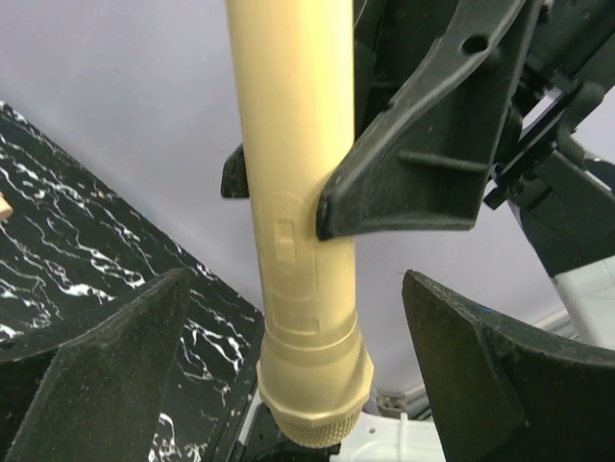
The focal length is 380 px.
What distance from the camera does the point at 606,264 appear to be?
0.218 m

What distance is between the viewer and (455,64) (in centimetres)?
11.8

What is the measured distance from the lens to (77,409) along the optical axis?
0.075 meters

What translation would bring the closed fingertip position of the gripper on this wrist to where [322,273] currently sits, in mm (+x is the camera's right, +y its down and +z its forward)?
(9, -6, -32)

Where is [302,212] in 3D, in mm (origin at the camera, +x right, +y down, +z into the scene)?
(1, -6, 107)

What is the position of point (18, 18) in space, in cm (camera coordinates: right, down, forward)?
(-40.2, -30.7, 53.2)

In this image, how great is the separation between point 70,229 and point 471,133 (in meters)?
0.516

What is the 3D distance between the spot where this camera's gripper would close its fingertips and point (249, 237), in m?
0.471

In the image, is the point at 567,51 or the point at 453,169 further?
the point at 567,51

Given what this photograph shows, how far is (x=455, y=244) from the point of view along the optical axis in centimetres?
56.9

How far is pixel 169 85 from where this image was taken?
0.532 meters

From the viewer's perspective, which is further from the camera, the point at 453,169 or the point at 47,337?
the point at 453,169

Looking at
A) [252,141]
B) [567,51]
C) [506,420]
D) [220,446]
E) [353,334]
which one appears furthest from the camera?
[220,446]

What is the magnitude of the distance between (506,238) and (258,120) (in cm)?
55.1

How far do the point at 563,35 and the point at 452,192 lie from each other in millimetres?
118

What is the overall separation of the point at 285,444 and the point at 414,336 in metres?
0.309

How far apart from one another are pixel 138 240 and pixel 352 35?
21.08 inches

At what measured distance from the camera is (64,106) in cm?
57.4

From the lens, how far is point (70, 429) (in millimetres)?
73

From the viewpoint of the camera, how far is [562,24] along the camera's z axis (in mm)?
183

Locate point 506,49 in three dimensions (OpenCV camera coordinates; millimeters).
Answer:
(73, -65, 131)

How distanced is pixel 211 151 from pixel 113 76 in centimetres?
17.5

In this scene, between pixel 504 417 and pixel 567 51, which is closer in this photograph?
pixel 504 417

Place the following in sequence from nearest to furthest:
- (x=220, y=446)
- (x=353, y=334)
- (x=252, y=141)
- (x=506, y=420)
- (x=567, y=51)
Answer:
(x=506, y=420) < (x=252, y=141) < (x=353, y=334) < (x=567, y=51) < (x=220, y=446)

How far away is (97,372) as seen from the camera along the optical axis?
0.082 m

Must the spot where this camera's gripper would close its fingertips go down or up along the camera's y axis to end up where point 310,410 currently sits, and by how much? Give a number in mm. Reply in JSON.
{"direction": "down", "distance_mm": 48}

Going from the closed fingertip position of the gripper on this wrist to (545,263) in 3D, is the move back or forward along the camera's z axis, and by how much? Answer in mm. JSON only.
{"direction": "forward", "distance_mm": 77}
